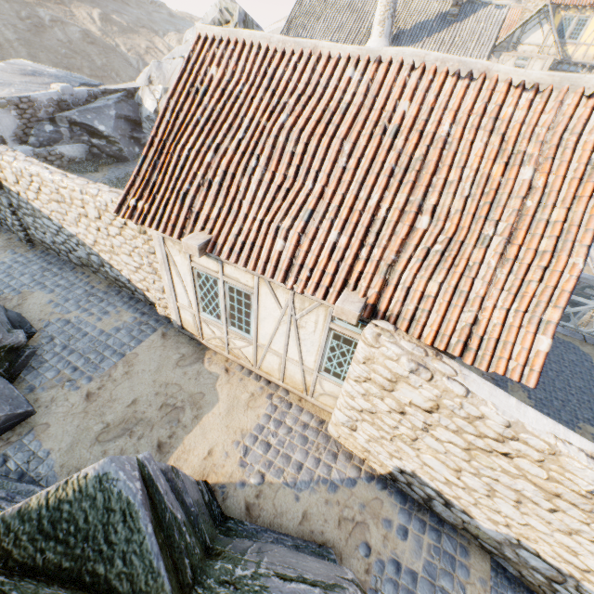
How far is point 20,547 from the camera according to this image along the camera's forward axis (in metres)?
2.53

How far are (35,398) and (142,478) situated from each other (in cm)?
469

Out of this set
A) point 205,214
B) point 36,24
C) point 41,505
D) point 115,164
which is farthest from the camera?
point 36,24

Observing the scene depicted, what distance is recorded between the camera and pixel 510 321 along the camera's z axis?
157 inches

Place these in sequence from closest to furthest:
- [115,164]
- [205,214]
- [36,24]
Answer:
1. [205,214]
2. [115,164]
3. [36,24]

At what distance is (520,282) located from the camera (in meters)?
4.02

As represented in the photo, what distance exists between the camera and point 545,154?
4.21 m

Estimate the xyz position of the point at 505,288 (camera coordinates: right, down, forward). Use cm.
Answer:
(287, -12, 410)

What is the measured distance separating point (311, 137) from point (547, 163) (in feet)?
11.6

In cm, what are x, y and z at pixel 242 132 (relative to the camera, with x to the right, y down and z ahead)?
(-102, -308, 555)

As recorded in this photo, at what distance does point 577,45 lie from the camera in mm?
21906

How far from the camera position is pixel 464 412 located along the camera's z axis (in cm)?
375

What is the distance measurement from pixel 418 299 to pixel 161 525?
13.3 feet

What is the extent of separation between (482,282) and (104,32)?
71043 mm

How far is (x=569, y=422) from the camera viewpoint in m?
6.86

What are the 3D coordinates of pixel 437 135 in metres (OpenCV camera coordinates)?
(2.20, -2.53, 4.65)

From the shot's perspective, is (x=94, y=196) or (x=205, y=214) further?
(x=94, y=196)

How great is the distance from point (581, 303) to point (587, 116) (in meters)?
12.2

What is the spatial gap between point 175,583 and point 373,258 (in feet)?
14.1

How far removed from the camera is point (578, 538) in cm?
364

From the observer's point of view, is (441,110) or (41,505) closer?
(41,505)

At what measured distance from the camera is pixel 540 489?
3629mm

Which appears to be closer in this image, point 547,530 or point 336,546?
point 547,530
